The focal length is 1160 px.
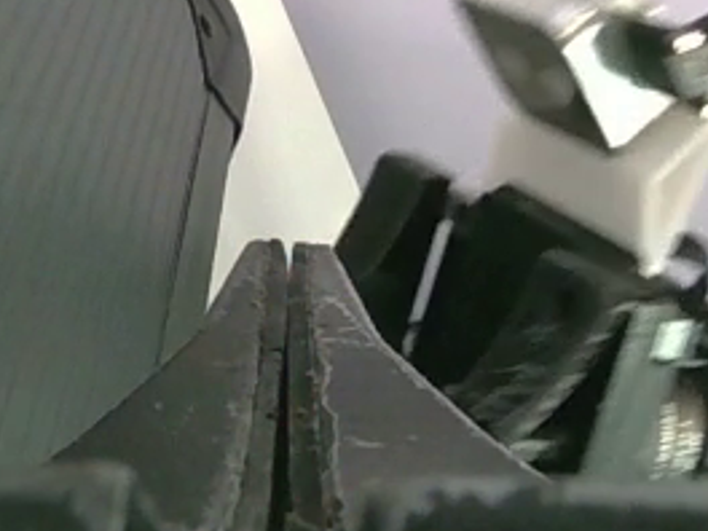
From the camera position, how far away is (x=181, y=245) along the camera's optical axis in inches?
16.33

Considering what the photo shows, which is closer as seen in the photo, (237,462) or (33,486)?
(33,486)

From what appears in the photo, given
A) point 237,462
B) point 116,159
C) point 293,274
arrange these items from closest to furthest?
point 237,462, point 293,274, point 116,159

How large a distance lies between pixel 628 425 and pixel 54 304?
15.9cm

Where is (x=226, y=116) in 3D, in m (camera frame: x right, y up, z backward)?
(-0.057, 0.066, -0.503)

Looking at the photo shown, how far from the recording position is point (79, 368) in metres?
0.328

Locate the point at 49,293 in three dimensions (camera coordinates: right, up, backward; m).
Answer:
(-0.085, -0.007, -0.321)

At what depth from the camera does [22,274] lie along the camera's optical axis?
1.021 ft

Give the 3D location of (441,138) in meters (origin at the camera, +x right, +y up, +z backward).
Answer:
(0.061, 0.093, -0.827)

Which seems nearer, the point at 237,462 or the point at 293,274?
the point at 237,462

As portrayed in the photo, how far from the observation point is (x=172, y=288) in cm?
39.9

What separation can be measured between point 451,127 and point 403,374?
2.415 ft

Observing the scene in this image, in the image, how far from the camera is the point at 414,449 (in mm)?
84

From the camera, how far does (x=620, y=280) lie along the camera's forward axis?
252 millimetres

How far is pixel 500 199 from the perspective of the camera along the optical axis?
0.281 meters

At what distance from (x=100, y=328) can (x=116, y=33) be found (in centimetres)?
12.3

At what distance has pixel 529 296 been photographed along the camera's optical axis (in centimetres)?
25.3

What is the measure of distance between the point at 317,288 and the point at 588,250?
15.1 centimetres

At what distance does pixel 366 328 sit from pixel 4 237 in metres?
0.216

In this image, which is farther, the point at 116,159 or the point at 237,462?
the point at 116,159

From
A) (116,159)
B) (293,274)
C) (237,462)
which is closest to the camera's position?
(237,462)

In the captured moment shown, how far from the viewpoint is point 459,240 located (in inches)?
11.28

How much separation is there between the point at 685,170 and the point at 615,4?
4.1 centimetres
